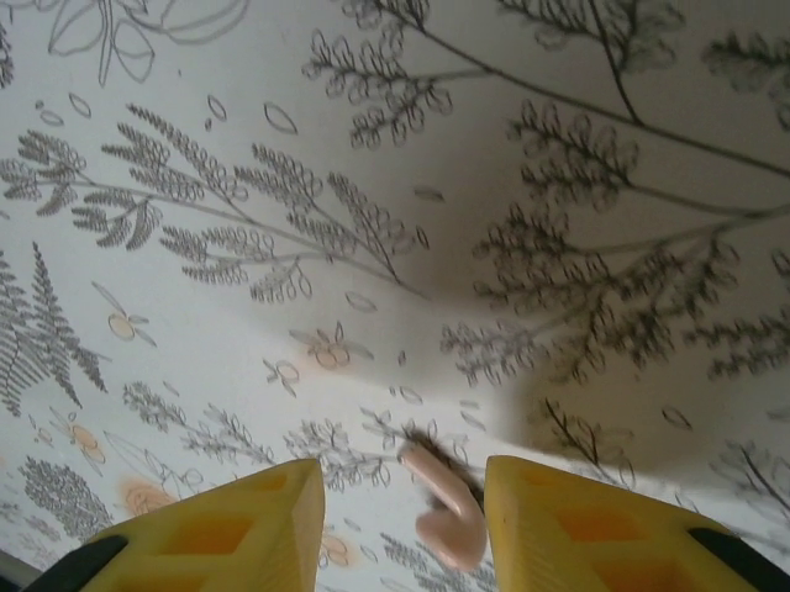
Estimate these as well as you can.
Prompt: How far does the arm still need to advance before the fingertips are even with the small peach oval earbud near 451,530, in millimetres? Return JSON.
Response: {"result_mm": 7}

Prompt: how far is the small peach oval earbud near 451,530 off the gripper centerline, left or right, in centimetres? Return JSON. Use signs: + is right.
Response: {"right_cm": 1.1}

